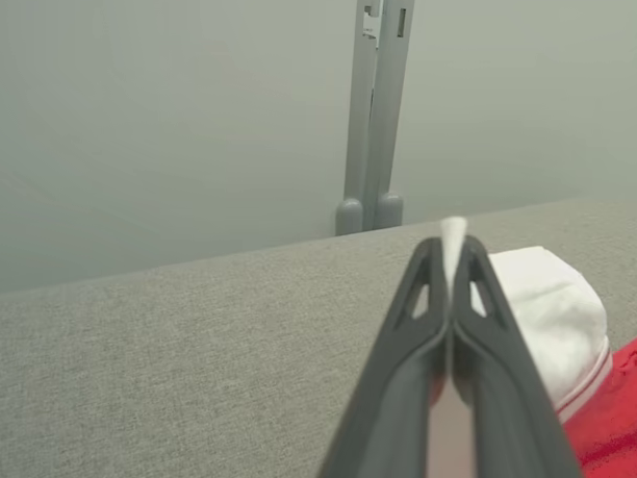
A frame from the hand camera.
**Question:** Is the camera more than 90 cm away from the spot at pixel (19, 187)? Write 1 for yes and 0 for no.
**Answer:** 0

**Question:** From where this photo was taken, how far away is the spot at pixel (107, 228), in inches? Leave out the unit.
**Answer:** 25.6

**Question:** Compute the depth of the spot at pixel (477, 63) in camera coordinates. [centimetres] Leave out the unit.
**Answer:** 69.6

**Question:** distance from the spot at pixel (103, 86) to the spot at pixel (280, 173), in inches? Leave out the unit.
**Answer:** 8.6

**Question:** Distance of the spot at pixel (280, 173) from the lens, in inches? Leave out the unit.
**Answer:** 27.0

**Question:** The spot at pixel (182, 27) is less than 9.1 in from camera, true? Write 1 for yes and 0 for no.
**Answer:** 0

